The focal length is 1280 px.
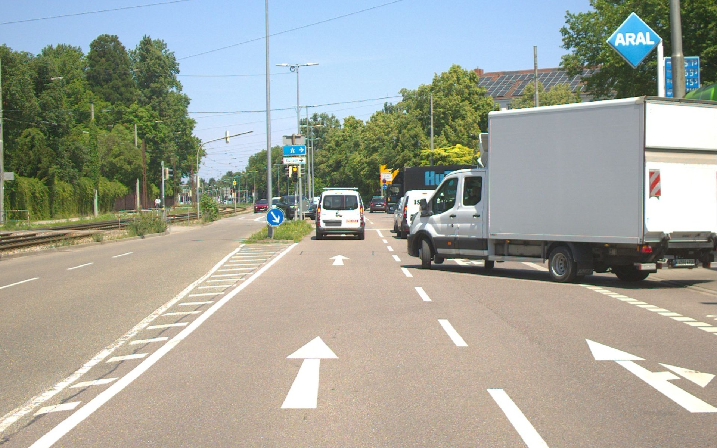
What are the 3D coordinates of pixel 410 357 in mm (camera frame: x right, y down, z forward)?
(530, 1342, 12527)

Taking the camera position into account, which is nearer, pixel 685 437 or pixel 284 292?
pixel 685 437

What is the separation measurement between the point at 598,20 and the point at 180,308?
65928mm

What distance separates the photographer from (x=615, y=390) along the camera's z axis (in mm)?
10630

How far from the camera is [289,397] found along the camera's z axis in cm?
993

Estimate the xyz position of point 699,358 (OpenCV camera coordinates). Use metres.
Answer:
(3.39, 1.36, 12.64)

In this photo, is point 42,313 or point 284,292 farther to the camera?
point 284,292

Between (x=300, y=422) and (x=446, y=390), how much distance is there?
1852 mm

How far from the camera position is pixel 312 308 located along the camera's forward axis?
1781 cm

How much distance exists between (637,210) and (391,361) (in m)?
11.5

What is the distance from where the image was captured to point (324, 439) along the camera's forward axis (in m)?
8.19

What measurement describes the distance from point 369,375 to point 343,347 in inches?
82.4

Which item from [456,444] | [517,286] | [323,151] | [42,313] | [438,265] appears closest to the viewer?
[456,444]

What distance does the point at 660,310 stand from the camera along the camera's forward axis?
18300 mm

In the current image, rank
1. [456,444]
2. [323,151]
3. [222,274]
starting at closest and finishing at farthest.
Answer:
[456,444], [222,274], [323,151]

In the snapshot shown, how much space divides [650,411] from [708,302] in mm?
10742

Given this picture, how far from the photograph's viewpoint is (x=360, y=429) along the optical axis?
8.58 meters

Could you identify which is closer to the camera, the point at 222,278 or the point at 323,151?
the point at 222,278

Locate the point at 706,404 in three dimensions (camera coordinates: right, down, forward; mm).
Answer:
(2676, 1404, 9776)

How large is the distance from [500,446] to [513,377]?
316cm

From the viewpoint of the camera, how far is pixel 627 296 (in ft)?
68.2

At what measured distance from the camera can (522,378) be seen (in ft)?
36.4

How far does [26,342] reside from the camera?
1391 centimetres
